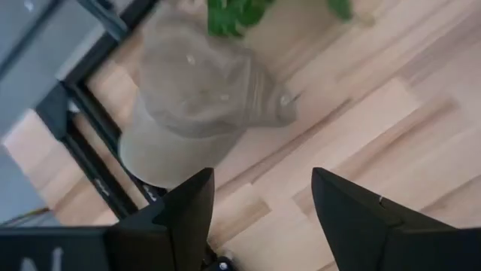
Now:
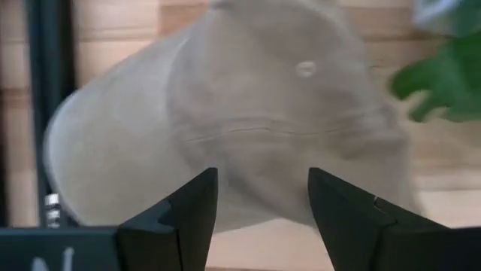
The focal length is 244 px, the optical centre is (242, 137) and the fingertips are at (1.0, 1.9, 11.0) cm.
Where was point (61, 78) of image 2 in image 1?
[111, 130]
